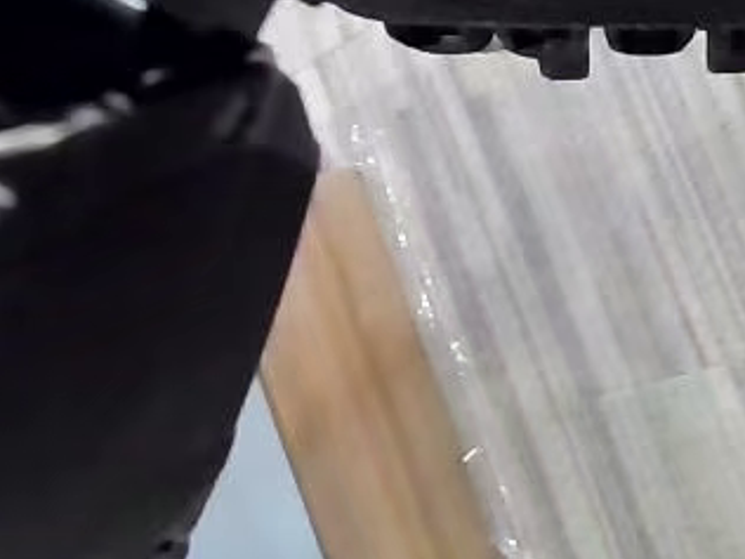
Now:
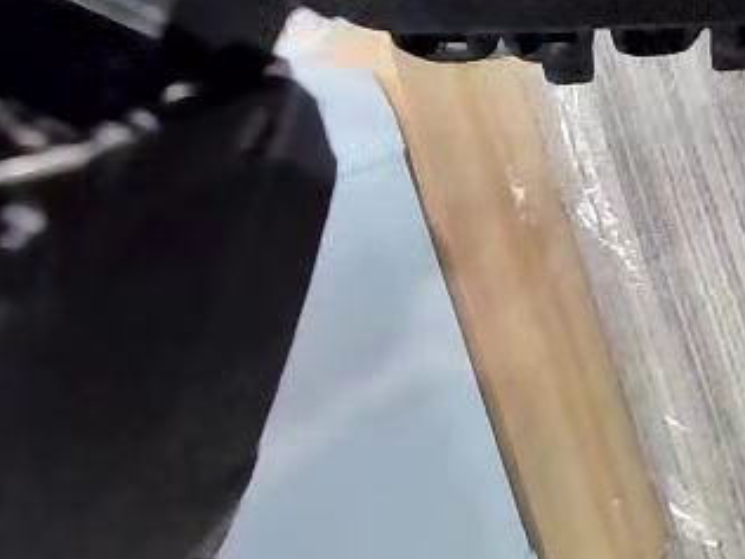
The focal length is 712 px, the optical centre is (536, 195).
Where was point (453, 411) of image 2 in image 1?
[288, 486]
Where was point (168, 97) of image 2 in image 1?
on the gripper
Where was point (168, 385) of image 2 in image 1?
on the gripper
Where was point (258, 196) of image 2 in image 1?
on the gripper
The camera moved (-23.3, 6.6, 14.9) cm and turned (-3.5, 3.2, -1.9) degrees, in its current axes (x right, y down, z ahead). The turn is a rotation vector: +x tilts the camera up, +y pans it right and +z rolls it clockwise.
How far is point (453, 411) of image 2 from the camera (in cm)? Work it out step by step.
Same point in image 1: (288, 486)
Lens distortion: small
With the camera's turn undone = (288, 486) rotated by (3.5, -3.2, 1.9) degrees = (240, 433)
Parallax in x = 240 - 453 = -213 px
Pixels from centre = 240 - 536 = -296 px
Depth = (focal length * move right - pixels from centre * move ahead) / parallax = (712 * (-23.3) - (-296) * 14.9) / (-213) = (-16589.6 - (-4410.4)) / (-213) = -12179.2 / (-213) = 57.2 cm
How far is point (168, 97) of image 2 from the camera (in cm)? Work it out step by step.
Same point in image 1: it moves with the camera, so can't triangulate
Depth by eye ~ 5.1 cm
